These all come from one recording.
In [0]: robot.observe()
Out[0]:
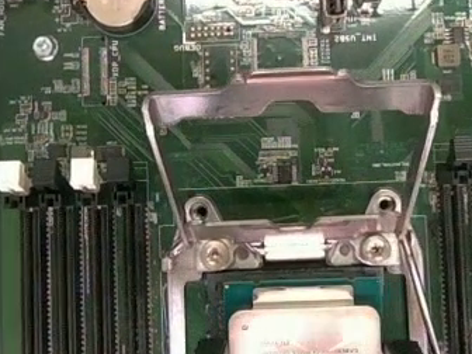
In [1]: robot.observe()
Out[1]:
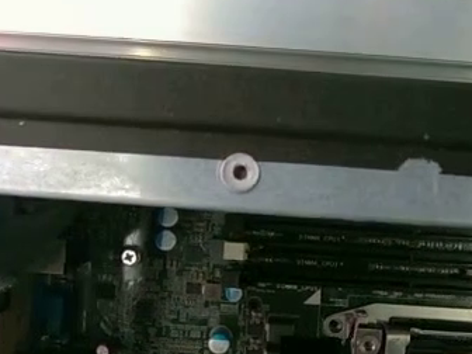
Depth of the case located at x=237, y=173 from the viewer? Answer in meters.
Approximately 0.072 m
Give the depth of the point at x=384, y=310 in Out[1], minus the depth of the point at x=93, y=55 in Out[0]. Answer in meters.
0.045 m
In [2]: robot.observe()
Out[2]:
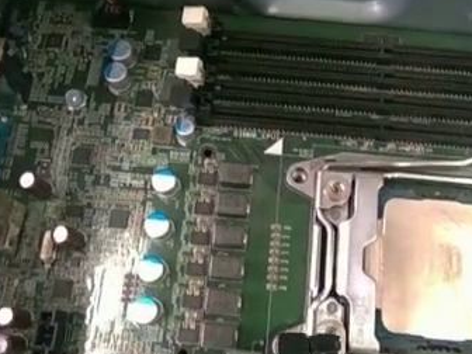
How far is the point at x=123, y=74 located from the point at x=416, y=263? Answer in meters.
Approximately 0.117 m
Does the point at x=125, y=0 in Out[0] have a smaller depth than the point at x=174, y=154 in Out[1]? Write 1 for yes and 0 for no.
0
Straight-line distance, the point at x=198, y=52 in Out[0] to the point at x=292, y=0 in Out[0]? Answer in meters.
Approximately 0.033 m
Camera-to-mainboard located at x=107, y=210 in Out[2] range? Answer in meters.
Approximately 0.191 m
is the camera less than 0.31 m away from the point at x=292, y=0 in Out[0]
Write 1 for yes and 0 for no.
1
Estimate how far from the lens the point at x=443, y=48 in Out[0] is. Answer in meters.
Approximately 0.163 m
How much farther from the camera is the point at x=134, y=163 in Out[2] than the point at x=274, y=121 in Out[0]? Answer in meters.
0.027 m
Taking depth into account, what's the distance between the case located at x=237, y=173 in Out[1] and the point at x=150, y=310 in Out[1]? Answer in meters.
Approximately 0.164 m
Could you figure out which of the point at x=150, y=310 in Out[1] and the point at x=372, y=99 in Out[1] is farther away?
The point at x=150, y=310 in Out[1]
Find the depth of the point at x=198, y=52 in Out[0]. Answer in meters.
Approximately 0.170 m
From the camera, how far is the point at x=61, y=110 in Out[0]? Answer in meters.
Approximately 0.173 m
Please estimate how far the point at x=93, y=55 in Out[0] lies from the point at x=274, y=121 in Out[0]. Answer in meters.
Approximately 0.059 m
